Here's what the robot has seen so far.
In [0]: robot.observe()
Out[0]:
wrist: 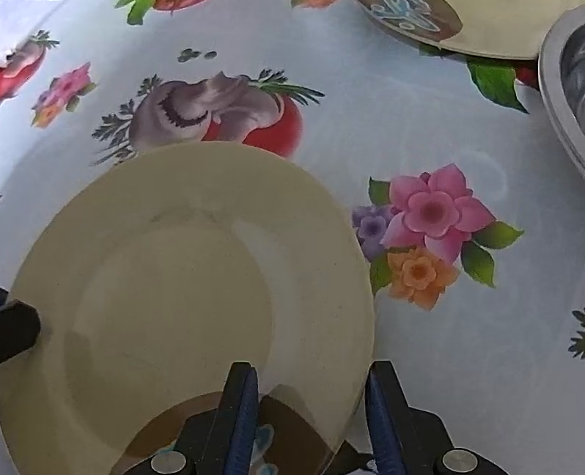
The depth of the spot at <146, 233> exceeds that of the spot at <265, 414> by 4.5 cm.
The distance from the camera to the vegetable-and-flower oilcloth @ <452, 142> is 16.8 cm.
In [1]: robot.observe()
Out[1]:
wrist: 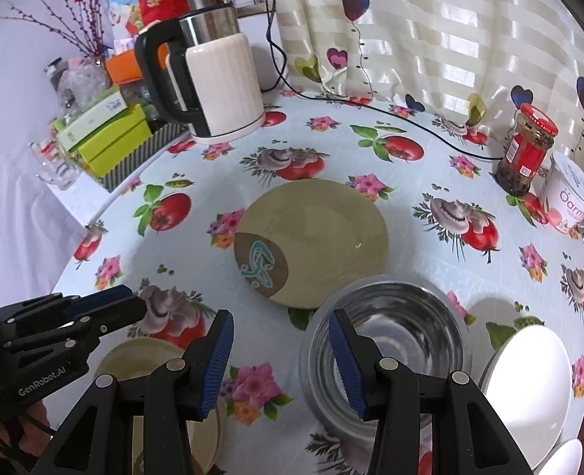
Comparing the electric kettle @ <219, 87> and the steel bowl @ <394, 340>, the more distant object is the electric kettle.
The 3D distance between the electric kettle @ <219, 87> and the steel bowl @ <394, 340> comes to 39.5 cm.
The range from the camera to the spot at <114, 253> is 28.3 cm.
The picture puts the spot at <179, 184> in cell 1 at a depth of 34.3 cm.
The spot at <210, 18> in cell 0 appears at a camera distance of 25.2 cm.
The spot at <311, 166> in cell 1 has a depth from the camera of 32.6 cm.
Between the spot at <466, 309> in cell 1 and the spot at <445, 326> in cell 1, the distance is 6.2 cm.
